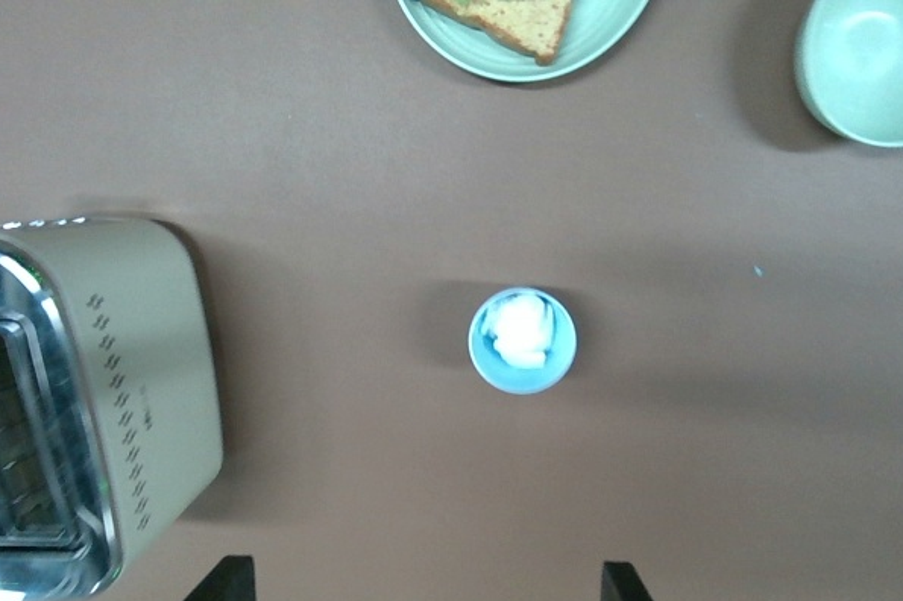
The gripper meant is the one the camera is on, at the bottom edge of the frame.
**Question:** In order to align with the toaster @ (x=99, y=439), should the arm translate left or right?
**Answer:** Left.

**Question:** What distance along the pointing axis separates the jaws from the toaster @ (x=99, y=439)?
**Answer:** 20.3 cm.

